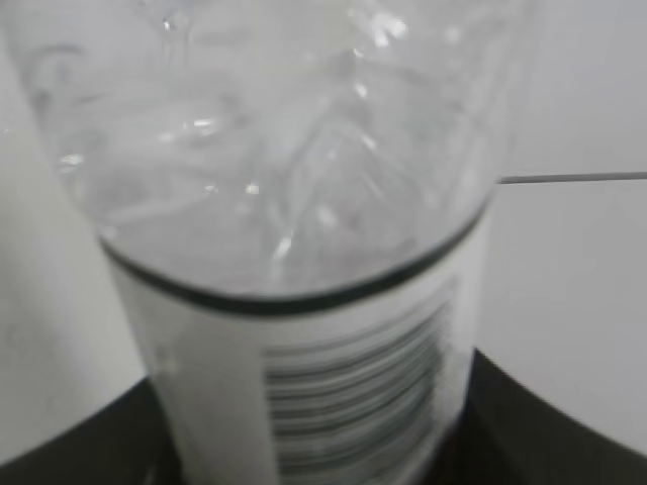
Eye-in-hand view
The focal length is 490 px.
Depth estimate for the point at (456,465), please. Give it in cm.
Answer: Approximately 7.5 cm.
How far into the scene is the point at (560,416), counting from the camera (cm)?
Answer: Approximately 7.1 cm.
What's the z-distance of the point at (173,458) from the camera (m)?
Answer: Approximately 0.065 m.
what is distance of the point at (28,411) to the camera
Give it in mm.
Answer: Approximately 190 mm.
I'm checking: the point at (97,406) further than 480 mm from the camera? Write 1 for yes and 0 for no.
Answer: 0
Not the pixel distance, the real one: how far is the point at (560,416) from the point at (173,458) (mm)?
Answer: Approximately 54 mm.
